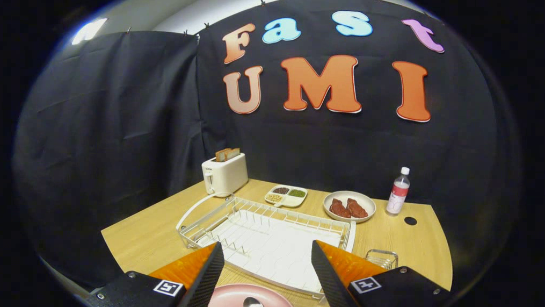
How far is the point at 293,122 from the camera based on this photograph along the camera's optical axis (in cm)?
80.1

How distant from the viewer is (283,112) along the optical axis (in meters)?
0.81

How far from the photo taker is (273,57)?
756 mm

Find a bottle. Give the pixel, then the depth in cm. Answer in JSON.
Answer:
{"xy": [398, 190], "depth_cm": 46.1}

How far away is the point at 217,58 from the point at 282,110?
61.6 centimetres

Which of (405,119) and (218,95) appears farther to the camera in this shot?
(218,95)

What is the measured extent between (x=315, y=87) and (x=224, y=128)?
2.011 ft

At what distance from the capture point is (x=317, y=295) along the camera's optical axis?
20.9cm

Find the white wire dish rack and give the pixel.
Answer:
(265, 230)

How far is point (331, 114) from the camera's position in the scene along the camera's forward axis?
2.287 feet

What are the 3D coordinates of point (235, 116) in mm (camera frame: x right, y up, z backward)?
(-209, 248, -979)

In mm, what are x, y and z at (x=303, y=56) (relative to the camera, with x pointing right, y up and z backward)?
(144, 509, -678)

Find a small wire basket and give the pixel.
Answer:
[381,257]

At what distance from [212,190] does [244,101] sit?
562 millimetres

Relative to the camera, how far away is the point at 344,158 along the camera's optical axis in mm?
715

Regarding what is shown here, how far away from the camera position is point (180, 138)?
3.220 ft

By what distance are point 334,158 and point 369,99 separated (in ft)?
1.09

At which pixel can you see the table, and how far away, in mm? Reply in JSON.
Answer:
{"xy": [142, 236], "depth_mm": 381}

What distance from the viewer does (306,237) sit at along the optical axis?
41.6 centimetres

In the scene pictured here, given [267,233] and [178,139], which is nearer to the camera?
[267,233]

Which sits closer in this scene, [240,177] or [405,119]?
[405,119]

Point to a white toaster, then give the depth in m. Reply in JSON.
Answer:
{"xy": [224, 173], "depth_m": 0.651}
